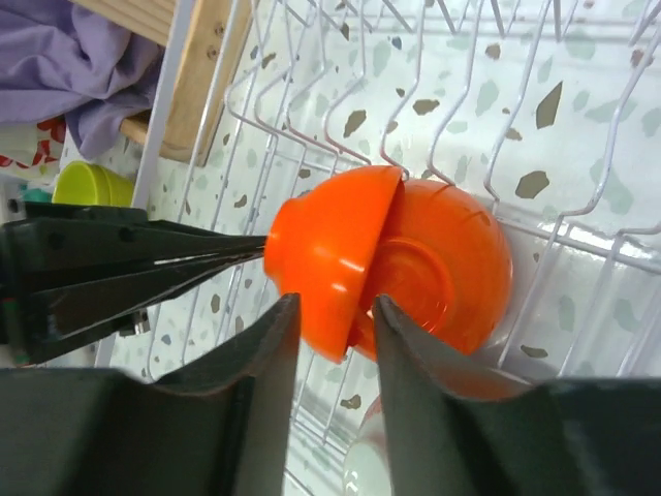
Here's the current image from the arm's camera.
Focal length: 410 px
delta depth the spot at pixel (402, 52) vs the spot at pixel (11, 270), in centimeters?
12.7 cm
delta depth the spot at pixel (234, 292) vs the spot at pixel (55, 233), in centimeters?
21.2 cm
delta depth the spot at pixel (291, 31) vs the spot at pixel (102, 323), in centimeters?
15.3 cm
